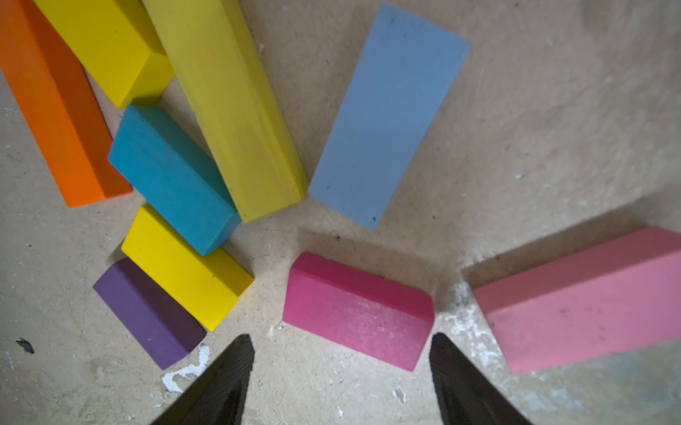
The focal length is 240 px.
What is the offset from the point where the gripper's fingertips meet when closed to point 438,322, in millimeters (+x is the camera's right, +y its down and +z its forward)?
(44, -4, 13)

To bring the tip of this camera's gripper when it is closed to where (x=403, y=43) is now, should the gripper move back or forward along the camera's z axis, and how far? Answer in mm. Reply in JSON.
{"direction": "back", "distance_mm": 25}

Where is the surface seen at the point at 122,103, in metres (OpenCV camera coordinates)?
(-0.089, -0.041, 0.098)

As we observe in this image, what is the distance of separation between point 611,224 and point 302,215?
0.114 metres

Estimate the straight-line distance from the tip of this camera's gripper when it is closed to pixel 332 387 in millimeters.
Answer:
56

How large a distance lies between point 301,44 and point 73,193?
0.131 m

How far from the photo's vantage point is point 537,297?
80 millimetres

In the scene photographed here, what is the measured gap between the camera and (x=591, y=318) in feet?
0.258

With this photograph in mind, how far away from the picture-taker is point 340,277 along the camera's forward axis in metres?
0.102

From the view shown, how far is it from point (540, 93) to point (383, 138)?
0.172ft

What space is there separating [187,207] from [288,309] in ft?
0.198

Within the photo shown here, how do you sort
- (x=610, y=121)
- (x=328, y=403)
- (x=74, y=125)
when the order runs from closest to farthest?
(x=610, y=121) < (x=74, y=125) < (x=328, y=403)

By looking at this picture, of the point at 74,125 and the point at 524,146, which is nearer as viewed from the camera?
the point at 524,146

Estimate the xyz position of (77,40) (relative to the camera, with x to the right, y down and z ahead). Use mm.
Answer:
(-103, -63, 94)

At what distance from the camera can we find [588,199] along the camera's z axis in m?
0.082

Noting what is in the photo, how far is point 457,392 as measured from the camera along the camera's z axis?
0.243ft

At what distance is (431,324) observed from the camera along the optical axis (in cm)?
9.2

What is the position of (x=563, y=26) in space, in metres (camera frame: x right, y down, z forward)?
(0.068, -0.052, 0.072)

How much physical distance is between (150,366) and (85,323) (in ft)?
0.184

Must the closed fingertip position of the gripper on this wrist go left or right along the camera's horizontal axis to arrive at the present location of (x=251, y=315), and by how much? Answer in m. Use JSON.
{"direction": "left", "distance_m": 0.049}

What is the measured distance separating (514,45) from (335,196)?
0.239ft

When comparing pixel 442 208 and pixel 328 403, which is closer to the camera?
pixel 442 208

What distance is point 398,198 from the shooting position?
0.319ft

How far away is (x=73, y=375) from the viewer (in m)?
0.196

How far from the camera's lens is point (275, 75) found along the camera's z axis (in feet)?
0.314

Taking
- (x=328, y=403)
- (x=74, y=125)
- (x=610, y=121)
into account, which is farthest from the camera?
(x=328, y=403)
